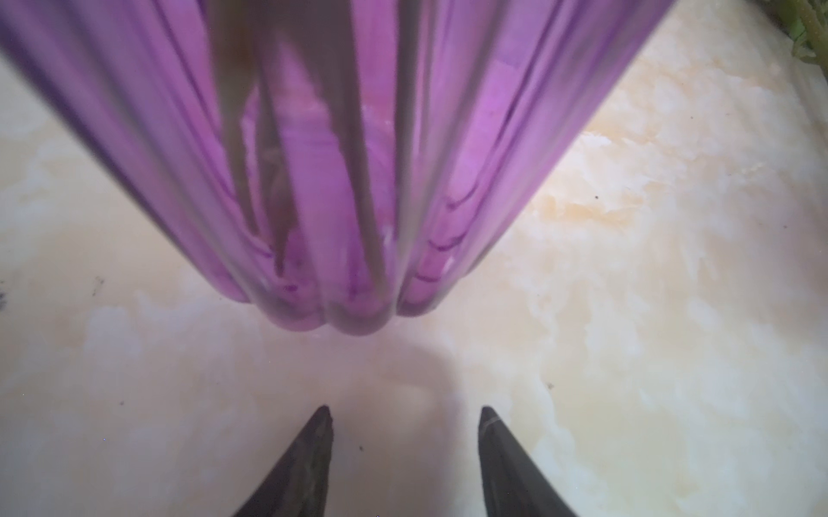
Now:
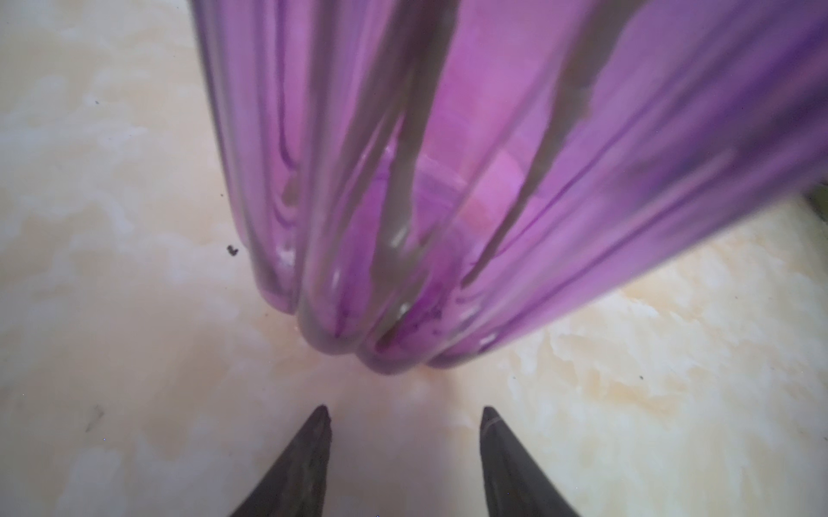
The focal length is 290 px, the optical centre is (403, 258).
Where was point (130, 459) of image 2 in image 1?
[135, 310]
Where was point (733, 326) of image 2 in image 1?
[689, 143]
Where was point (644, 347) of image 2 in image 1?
[598, 172]
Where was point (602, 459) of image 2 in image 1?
[562, 266]
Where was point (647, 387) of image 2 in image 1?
[603, 204]
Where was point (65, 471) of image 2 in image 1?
[84, 325]
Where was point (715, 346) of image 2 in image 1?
[671, 162]
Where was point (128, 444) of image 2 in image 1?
[131, 300]
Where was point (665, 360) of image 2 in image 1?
[620, 180]
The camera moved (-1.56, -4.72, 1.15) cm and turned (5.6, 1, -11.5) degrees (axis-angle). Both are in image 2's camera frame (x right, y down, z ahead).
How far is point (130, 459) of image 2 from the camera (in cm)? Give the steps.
In image 1: (135, 310)
Lens distortion: small, but non-square pixels can throw off triangulation
Estimated depth: about 8.4 cm
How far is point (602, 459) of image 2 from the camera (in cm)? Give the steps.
In image 1: (562, 266)
Lens distortion: small, but non-square pixels can throw off triangulation
Estimated depth: about 11.9 cm
